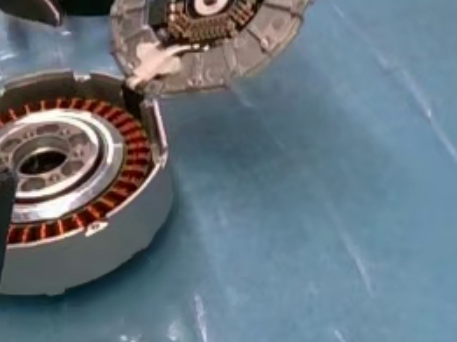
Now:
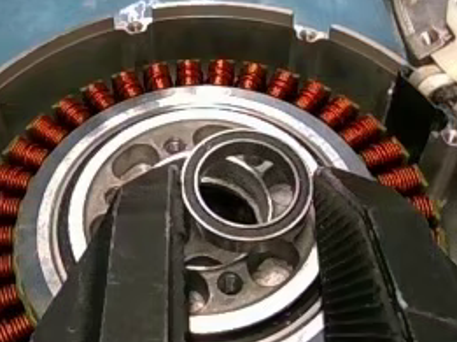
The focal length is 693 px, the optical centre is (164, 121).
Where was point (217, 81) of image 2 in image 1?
[42, 109]
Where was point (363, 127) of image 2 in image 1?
[112, 111]
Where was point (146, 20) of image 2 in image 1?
[1, 90]
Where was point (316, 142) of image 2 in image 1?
[90, 121]
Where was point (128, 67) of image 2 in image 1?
out of view
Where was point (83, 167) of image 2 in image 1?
out of view
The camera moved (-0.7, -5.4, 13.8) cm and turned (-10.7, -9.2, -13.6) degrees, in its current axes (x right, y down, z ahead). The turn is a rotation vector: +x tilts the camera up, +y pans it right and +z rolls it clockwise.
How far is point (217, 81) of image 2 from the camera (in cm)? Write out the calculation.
Same point in image 1: (42, 109)
Lens distortion: small
Corrected for the turn = (42, 109) rotated by (10.7, 9.2, 13.6) degrees = (174, -36)
Shift in y = -36 - 81 = -117 px
Pixels from centre = -36 - 121 = -157 px
Depth = (focal length * move down - pixels from centre * move ahead) / shift = (693 * (-5.4) - (-157) * 13.8) / (-117) = (-3742.2 - (-2166.6)) / (-117) = -1575.6 / (-117) = 13.5 cm
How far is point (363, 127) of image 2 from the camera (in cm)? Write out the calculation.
Same point in image 1: (112, 111)
Lens distortion: small
Corrected for the turn = (112, 111) rotated by (10.7, 9.2, 13.6) degrees = (242, -18)
Shift in y = -18 - 127 = -145 px
Pixels from centre = -18 - 121 = -139 px
Depth = (focal length * move down - pixels from centre * move ahead) / shift = (693 * (-5.4) - (-139) * 13.8) / (-145) = (-3742.2 - (-1918.2)) / (-145) = -1824 / (-145) = 12.6 cm
